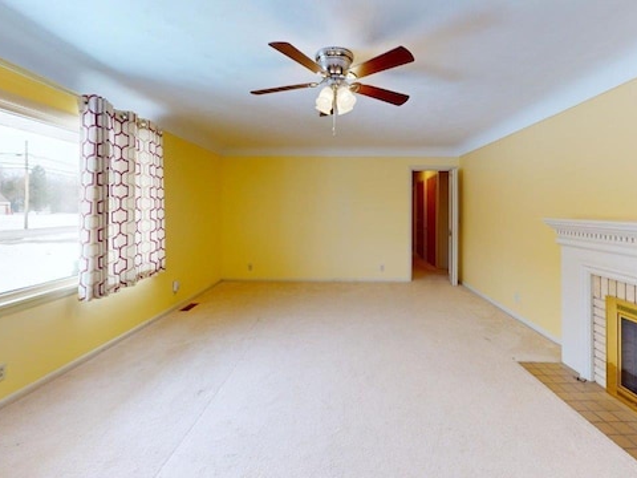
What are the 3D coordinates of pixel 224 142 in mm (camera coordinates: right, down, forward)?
(-1400, -1474, 5132)

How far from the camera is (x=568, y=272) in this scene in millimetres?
2428

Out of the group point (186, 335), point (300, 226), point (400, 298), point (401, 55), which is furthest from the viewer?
point (300, 226)

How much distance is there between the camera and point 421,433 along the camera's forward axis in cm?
174

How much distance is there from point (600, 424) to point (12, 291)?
3715 millimetres

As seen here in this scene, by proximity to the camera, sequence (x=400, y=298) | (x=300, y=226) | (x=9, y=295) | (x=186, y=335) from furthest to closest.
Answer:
(x=300, y=226) > (x=400, y=298) > (x=186, y=335) > (x=9, y=295)

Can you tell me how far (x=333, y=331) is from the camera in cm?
329

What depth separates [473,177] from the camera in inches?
185

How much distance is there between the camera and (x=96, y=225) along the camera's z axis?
8.65ft

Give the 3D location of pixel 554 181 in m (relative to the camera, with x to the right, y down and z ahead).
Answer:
(2.19, -0.53, 2.85)

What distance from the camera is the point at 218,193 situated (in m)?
5.57

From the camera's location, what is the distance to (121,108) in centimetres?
321

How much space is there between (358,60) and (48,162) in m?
2.41

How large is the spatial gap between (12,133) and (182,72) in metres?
1.18

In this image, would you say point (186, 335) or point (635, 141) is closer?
point (635, 141)

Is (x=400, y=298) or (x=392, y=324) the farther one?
(x=400, y=298)

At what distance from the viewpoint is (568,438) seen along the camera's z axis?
1.63 m

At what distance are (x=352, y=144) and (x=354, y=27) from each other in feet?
10.5

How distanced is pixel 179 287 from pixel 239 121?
2.19 metres

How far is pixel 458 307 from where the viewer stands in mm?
3991

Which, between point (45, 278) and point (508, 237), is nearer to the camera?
point (45, 278)

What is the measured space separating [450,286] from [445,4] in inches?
168

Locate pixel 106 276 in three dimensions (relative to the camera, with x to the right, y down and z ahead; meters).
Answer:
(-1.66, 0.30, 2.74)
